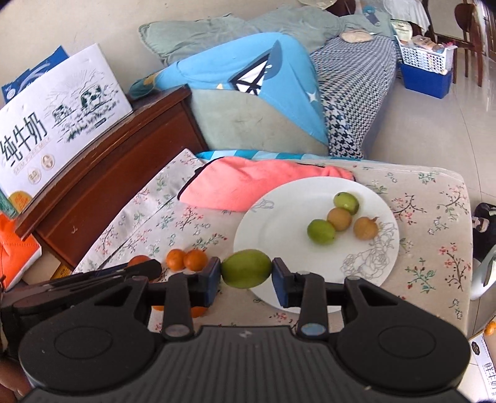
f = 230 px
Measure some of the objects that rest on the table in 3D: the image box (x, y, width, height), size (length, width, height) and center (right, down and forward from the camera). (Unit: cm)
1. small orange fruit: [165, 249, 21, 22]; [3.2, 2.2, 2.4]; [-9.8, 8.5, 30.7] cm

